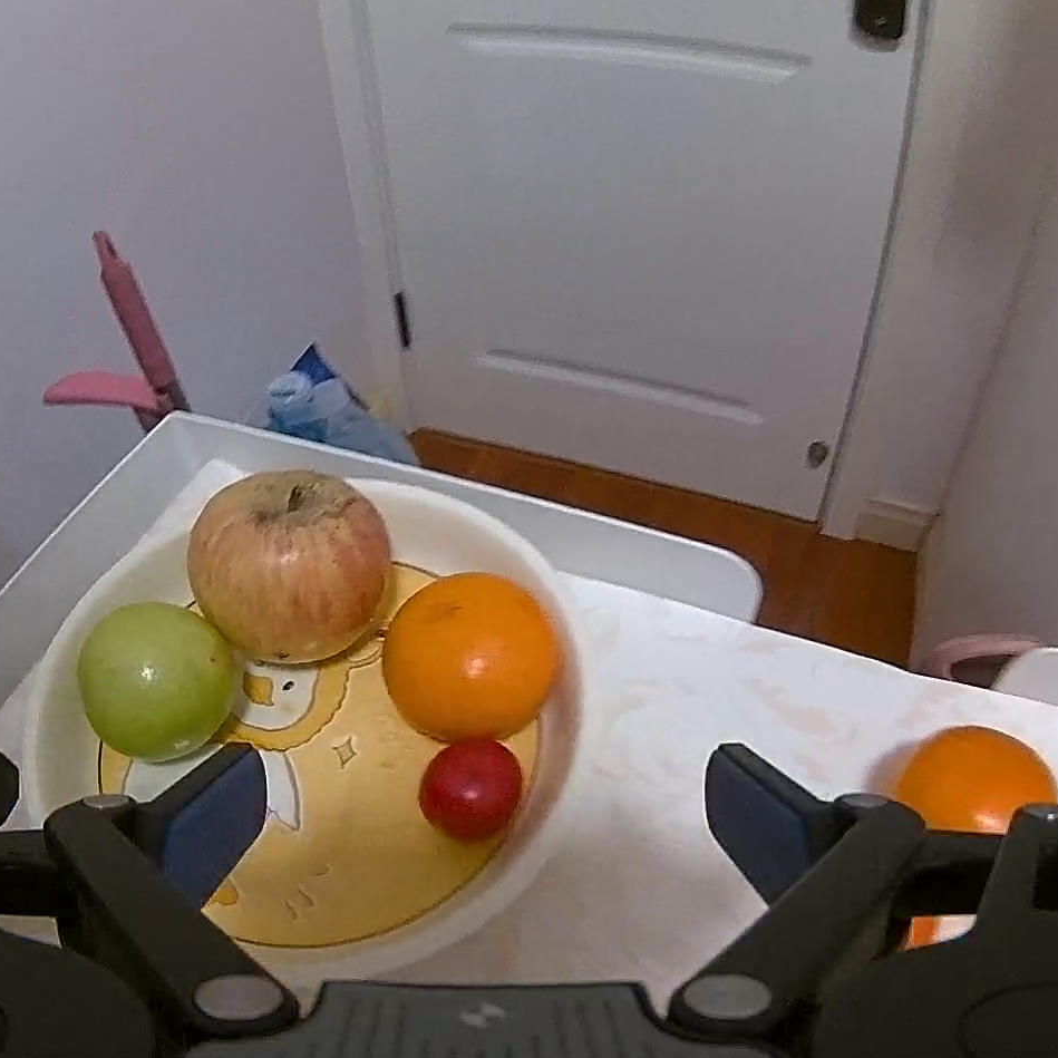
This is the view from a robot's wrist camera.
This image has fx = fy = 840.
Operator: Grasp planning: width of the orange near (471, 656)? Round it.
Robot: 6 cm
Operator: Would a 2 cm slot accommodate the small red fruit near (471, 787) widthwise?
Robot: No
Operator: Now find how far the green fruit near (155, 671) is from the orange near (471, 656). Round it.
Robot: 10 cm
Operator: How far into the scene is the small red fruit near (471, 787), counting from the camera? Round it.
Robot: 24 cm
Operator: How much distance separates the camera from the orange near (471, 656)? Round it.
Robot: 26 cm
Operator: How far away from the viewer does the green fruit near (155, 671) sit? Round it.
Robot: 25 cm
